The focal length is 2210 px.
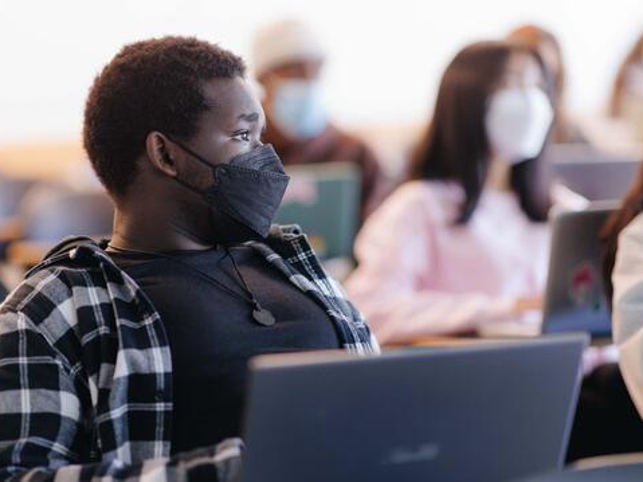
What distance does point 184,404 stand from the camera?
267cm

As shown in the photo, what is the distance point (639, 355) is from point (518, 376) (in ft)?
5.18

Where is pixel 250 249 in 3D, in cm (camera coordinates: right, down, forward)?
(-10, 1, 303)

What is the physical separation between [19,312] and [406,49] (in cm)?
973

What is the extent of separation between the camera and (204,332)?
8.91 feet

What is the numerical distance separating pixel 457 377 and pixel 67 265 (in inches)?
31.2

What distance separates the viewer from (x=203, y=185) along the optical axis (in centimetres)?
286

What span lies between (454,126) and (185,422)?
8.84 feet

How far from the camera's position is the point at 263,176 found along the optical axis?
2910 millimetres

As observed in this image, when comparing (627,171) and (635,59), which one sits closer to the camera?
(627,171)

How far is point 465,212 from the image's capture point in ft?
16.9

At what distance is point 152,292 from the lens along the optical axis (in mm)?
2743

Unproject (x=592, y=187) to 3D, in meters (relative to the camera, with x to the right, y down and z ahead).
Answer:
(0.77, -0.15, 6.27)

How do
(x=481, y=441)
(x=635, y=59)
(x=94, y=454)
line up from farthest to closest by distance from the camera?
(x=635, y=59) > (x=94, y=454) > (x=481, y=441)

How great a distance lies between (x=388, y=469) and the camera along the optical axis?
6.76 ft

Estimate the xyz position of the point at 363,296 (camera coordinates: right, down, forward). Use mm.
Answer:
(95, 126, 5075)

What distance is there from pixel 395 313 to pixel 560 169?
4.55ft

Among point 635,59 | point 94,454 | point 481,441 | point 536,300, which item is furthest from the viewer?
point 635,59

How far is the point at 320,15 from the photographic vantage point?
1175cm

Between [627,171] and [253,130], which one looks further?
[627,171]

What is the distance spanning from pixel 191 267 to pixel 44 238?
17.1 ft

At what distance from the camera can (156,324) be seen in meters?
2.66

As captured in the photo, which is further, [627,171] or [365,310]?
[627,171]
